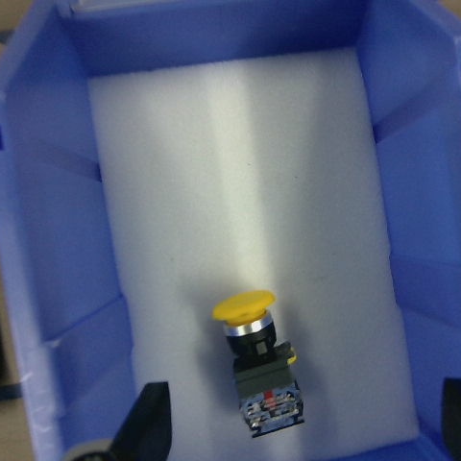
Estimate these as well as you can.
Query: gripper to the yellow button at (244, 307): go left or go right?
Result: left
Query: In the wrist-mounted camera's picture, how far above or below the tool's aim does the yellow button at (244, 307) appear?
Result: up 0.5 cm
